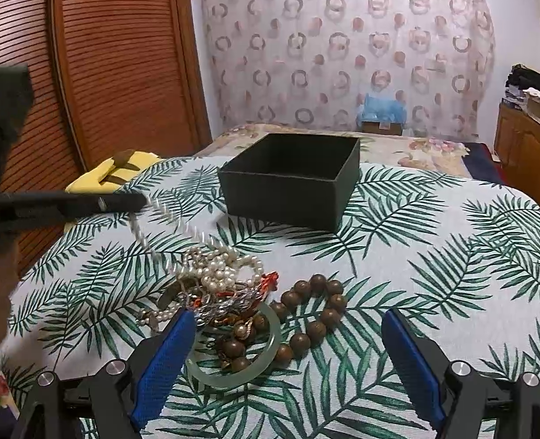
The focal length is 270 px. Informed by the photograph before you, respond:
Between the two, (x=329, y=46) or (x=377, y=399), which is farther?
(x=329, y=46)

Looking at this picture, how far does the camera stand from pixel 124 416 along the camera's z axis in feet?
0.157

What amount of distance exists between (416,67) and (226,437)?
2.252 m

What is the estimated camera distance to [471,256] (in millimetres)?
202

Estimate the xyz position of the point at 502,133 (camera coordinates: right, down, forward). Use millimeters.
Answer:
(1748, -712, 1435)

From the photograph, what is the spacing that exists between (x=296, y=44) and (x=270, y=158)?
1952 mm

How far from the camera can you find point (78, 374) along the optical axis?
157mm

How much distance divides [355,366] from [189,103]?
4.905 ft

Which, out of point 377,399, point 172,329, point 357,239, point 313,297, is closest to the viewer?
point 172,329

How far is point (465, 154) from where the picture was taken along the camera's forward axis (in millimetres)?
1076

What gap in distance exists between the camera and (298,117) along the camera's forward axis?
2.162m

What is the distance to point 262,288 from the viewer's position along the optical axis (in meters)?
0.200

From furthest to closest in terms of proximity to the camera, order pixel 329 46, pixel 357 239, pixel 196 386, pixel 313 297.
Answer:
pixel 329 46, pixel 357 239, pixel 313 297, pixel 196 386

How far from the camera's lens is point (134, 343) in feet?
0.607

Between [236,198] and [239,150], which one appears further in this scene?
[239,150]

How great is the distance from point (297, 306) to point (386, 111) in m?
2.045

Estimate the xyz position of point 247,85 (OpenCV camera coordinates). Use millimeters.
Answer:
(-210, -1154, 2136)

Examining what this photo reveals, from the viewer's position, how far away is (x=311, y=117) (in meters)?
2.127

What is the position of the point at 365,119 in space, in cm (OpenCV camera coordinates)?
(69.0, -74.5, 182.3)

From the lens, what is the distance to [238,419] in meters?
0.130

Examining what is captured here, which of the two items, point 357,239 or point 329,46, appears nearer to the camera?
point 357,239

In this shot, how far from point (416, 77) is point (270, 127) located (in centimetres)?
122.8

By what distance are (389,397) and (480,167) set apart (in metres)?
1.259
